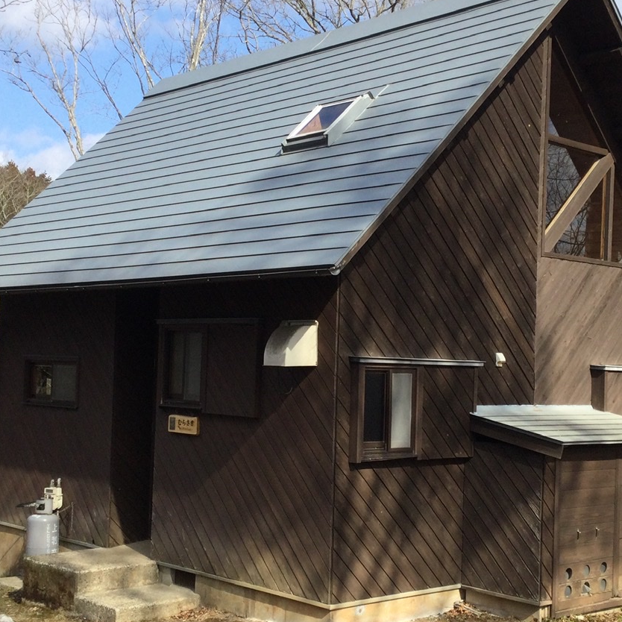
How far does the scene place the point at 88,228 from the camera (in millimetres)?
12116

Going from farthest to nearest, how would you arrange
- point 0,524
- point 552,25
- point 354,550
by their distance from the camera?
1. point 0,524
2. point 552,25
3. point 354,550

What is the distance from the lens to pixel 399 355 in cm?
902

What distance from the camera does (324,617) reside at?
8.63 metres

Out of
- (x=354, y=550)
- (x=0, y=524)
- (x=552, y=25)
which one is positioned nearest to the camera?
(x=354, y=550)

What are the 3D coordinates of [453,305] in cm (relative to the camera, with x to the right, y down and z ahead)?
(143, -6, 951)

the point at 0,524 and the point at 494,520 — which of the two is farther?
the point at 0,524

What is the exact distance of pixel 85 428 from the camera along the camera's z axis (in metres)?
11.8

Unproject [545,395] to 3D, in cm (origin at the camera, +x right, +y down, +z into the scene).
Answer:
(250, 90, 1010)

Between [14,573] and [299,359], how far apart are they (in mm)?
6559

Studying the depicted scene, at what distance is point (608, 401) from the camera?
10.8 m

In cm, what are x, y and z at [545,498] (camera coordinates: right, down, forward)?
(221, 177, 889)

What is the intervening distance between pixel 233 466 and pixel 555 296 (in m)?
3.84

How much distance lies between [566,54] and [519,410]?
13.2ft

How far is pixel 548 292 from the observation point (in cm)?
1009

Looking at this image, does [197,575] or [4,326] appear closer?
[197,575]

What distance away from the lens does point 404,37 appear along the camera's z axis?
467 inches

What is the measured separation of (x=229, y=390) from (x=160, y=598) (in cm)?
225

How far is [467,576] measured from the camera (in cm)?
949

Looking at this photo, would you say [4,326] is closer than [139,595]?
No

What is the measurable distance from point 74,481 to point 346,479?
4601mm

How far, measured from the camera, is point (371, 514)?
28.9ft

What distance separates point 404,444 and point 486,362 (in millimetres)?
1357
